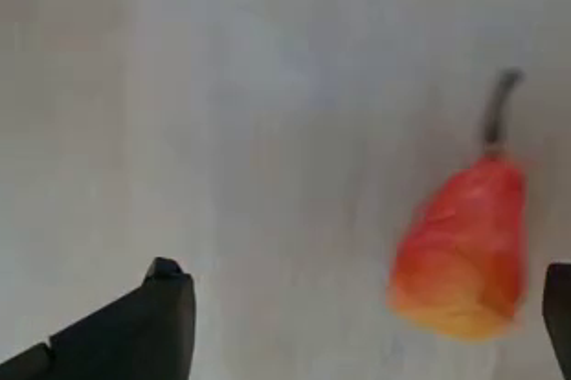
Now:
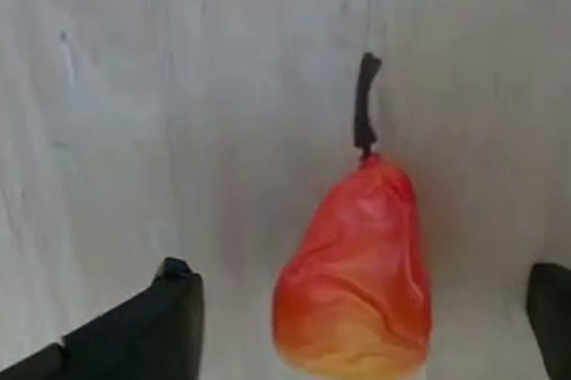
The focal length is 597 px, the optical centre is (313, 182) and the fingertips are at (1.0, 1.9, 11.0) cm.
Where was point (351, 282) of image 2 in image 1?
[459, 252]
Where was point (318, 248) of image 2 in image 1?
[436, 221]
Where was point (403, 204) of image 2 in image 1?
[518, 193]
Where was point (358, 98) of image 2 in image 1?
[491, 101]
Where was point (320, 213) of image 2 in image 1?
[442, 193]
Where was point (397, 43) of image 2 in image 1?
[533, 59]
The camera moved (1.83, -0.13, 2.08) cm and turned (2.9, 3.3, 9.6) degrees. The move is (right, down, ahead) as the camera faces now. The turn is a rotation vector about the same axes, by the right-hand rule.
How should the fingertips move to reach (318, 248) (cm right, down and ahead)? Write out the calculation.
In image 1: (436, 221)
Lens distortion: small
Without the rotation = (436, 221) rotated by (-2.9, -3.3, -9.6) degrees = (408, 233)
Parallax in x = 408 - 318 = 90 px
Pixels from centre = 408 - 313 = 95 px
Depth = (focal length × move right - pixels from centre × move ahead) / parallax = (597 × 1.83 - 95 × 2.08) / 90 = (1092.51 - 197.6) / 90 = 894.91 / 90 = 9.9 cm
Right of the camera = (x - centre x) × depth / focal length = (318 - 313) × 9.9 / 597 = 0.1 cm
Down from the camera = (y - centre y) × depth / focal length = (248 - 182) × 9.9 / 597 = 1.1 cm
From the fingertips = (right, down, depth) - fingertips = (0.1, 1.1, 9.9) - (1.0, 1.9, 11.0) = (-0.9, -0.8, -1.1) cm
Between the fingers? maybe
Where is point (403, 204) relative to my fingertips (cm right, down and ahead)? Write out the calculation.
In image 1: (518, 193)
Lens distortion: small
Without the rotation = (518, 193) rotated by (-2.9, -3.3, -9.6) degrees = (482, 192)
Parallax in x = 482 - 403 = 79 px
Pixels from centre = 482 - 313 = 169 px
Depth = (focal length × move right - pixels from centre × move ahead) / parallax = (597 × 1.83 - 169 × 2.08) / 79 = (1092.51 - 351.52) / 79 = 740.99 / 79 = 9.4 cm
Right of the camera = (x - centre x) × depth / focal length = (403 - 313) × 9.4 / 597 = 1.4 cm
Down from the camera = (y - centre y) × depth / focal length = (204 - 182) × 9.4 / 597 = 0.3 cm
From the fingertips = (right, down, depth) - fingertips = (1.4, 0.3, 9.4) - (1.0, 1.9, 11.0) = (0.4, -1.6, -1.6) cm
Between the fingers? no
